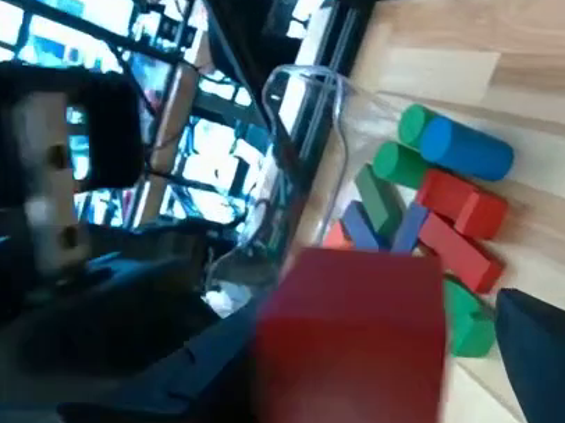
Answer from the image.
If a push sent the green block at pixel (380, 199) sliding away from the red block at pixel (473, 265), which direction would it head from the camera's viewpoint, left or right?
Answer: left
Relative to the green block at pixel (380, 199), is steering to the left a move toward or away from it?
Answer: away from
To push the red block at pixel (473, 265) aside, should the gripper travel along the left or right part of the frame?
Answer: right
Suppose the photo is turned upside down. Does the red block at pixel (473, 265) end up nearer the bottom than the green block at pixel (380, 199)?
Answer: no
